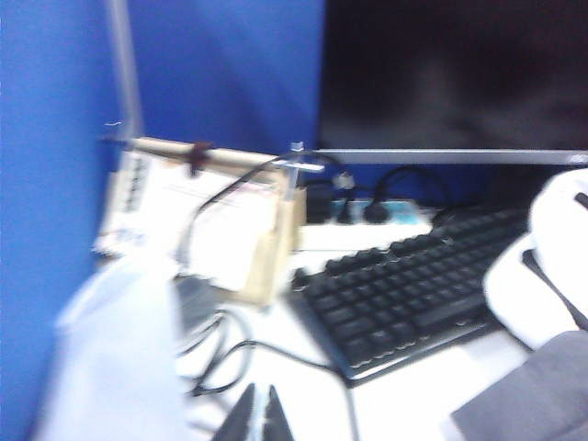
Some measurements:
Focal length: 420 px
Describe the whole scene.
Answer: A black keyboard sits on a white desk in front of a dark monitor, with a blue partition behind. On the left are a cardboard-coloured object with white paper, loose black cables and a pale translucent item. A white object and a grey item are at the right edge, and dark gripper tips show at the bottom.
Straight-line distance, the black keyboard at [404, 290] to pixel [361, 98]? Reply in plain English.
Answer: The distance separating the black keyboard at [404, 290] and pixel [361, 98] is roughly 8.1in.
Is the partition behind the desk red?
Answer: No, the partition is blue.
need distance pixel [571, 351] to the point at [198, 216]
Reply in plain English.
Answer: The segment joining pixel [571, 351] and the point at [198, 216] has a length of 13.7in.
Which is the closer of the two, pixel [264, 238] or pixel [571, 351]? Reply in plain English.
Answer: In this photo, of pixel [264, 238] and pixel [571, 351], the one closer to the camera is pixel [571, 351].
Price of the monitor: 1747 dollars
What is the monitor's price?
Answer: 1747 dollars
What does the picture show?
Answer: A blurry view of a cluttered white desk with a keyboard, a monitor, cables and other items against a blue partition.
